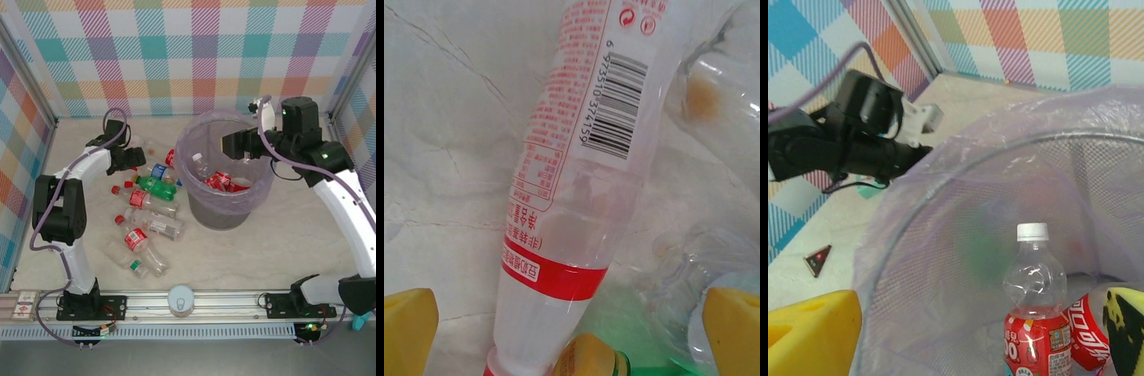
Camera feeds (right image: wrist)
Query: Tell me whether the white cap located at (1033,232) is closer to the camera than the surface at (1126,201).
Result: No
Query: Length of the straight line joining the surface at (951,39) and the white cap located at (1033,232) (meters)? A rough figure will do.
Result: Looks like 0.63m.
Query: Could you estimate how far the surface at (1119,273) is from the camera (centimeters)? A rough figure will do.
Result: Roughly 35cm from the viewpoint.
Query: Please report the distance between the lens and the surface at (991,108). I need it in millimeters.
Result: The depth is 699mm.
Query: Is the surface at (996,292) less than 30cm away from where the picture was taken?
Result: No
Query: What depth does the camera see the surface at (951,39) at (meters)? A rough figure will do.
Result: 0.77m from the camera.
